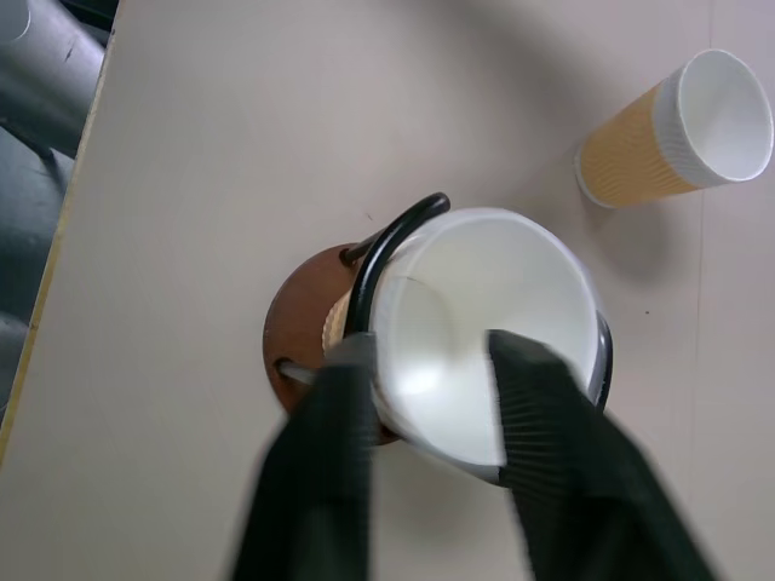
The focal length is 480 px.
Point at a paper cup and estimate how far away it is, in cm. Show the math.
Location: (636, 148)
Edges: (661, 83), (683, 191)
Apparent size = sqrt((683 - 661)^2 + (191 - 83)^2) = 110 px
Actual size ≈ 6.1 cm
Depth = focal length * actual size / apparent size = 480 * 6.1 / 110 = 26.6 cm
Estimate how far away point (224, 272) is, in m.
0.240
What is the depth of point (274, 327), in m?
0.242
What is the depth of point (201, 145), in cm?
24.3
